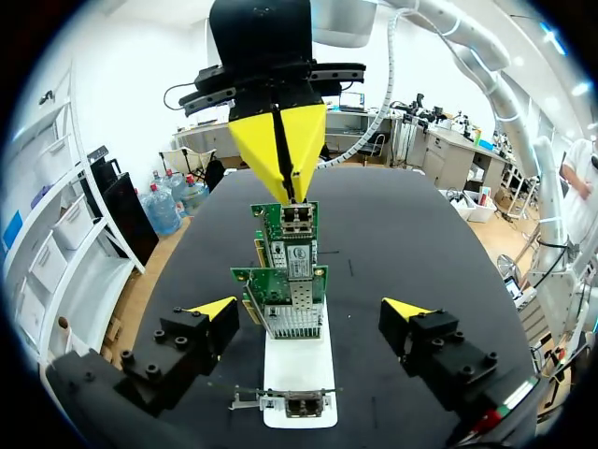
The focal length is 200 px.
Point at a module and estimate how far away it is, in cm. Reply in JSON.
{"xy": [283, 290], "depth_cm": 14.0}
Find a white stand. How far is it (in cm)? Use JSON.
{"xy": [297, 365], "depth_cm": 19.0}
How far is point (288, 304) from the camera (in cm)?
15.0
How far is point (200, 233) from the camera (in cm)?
37.9
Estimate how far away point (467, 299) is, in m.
0.238
